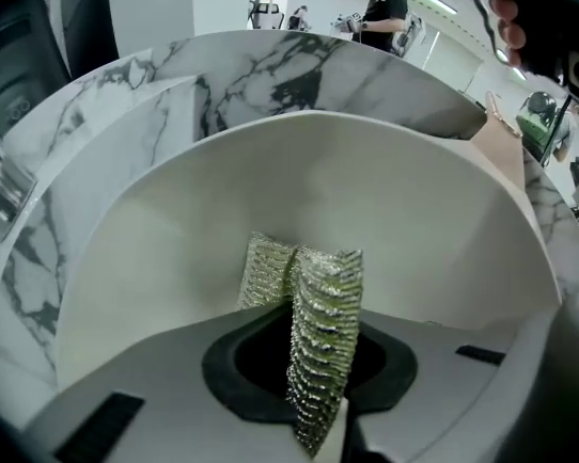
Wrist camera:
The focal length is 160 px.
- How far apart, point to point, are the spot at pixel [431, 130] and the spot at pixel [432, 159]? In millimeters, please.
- 116mm
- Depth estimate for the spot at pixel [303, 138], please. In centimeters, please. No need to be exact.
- 8cm
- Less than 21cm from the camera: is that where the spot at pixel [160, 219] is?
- Yes
